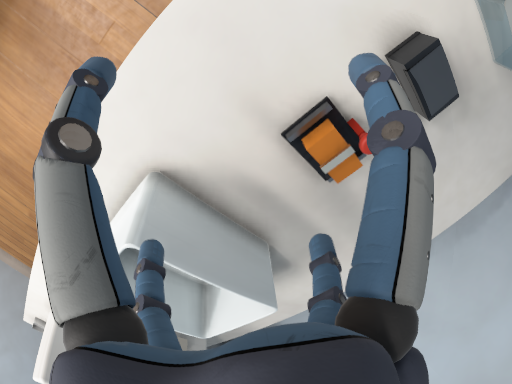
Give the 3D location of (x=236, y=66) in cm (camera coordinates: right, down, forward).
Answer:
(-2.3, -14.6, 27.4)

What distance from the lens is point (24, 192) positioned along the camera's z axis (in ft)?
4.396

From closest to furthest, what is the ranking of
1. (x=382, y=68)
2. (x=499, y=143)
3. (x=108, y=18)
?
(x=382, y=68) < (x=499, y=143) < (x=108, y=18)

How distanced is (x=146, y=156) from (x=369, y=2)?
0.358 metres

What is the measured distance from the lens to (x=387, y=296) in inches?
1.68

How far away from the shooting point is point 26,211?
4.767ft

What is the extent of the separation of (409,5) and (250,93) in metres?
0.244

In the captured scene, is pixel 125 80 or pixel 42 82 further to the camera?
pixel 42 82

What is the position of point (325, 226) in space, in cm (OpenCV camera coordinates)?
(13.1, 6.5, 46.6)

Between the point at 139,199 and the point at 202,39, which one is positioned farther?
the point at 139,199

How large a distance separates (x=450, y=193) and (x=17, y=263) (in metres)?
3.386

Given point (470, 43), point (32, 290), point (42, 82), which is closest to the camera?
point (470, 43)

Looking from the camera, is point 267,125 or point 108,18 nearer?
point 267,125

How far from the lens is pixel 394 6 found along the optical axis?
225mm

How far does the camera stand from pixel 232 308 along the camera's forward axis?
448 millimetres

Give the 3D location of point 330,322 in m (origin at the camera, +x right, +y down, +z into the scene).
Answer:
(0.035, 0.061, 0.106)

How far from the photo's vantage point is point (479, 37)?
23.6cm

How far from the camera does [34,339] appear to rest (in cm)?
154.9

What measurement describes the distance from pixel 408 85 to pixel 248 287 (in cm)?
35.4

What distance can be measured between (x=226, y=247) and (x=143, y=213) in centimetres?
13.7

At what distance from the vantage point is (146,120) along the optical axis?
0.305 metres

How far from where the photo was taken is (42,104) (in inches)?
39.25

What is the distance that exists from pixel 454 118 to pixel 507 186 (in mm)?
459
